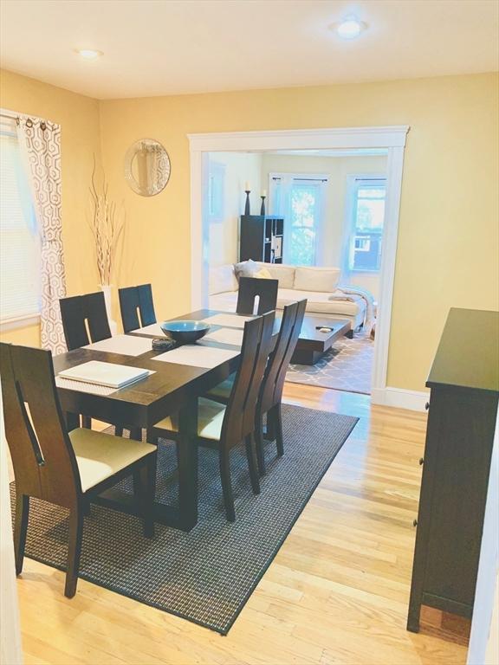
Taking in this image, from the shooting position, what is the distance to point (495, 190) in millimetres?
3707

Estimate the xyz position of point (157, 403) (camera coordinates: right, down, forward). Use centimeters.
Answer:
(-38, 29, 207)

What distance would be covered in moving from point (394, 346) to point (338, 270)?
3.31m

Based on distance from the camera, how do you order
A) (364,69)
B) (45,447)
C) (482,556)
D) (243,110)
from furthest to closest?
(243,110)
(364,69)
(45,447)
(482,556)

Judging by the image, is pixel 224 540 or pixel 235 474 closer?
pixel 224 540

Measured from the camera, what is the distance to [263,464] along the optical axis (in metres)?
3.06

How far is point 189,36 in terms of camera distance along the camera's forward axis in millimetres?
3008

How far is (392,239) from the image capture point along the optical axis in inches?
160

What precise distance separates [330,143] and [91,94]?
7.50 feet

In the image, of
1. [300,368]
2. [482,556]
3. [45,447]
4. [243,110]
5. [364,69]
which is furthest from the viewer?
[300,368]

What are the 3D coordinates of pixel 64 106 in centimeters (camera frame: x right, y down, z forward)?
(-163, -200, 445)

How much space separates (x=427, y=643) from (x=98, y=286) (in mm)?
4182

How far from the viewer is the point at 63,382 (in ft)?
7.36

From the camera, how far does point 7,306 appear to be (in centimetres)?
413

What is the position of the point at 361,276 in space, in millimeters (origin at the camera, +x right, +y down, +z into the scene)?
(1962, -977, 8820)

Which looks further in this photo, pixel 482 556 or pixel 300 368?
pixel 300 368

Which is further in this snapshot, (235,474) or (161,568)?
(235,474)

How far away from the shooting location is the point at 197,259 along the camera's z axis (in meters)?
4.80

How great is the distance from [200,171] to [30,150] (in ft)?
4.68

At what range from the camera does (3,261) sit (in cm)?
410

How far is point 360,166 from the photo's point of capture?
8.59 meters

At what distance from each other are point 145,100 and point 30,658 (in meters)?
4.42

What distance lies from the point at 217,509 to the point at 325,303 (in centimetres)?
425
